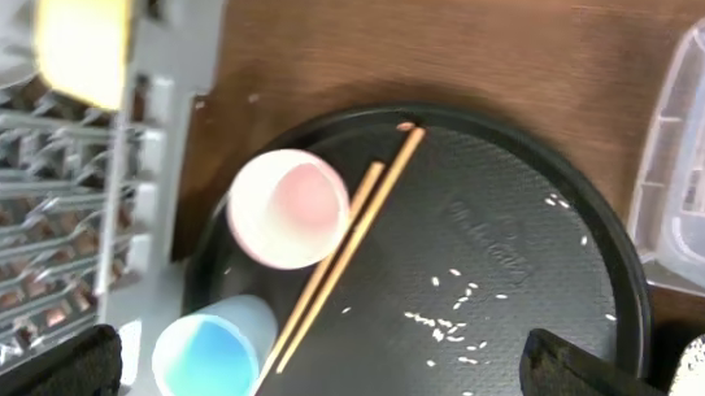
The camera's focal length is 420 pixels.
[INFO] the wooden chopstick seen at x=416, y=136 horizontal side vs hand: right
[INFO] tool tip to the cup seen at x=288, y=191: 229 mm
[INFO] forward reach from the jaw tips to the wooden chopstick seen at x=416, y=136: 246 mm
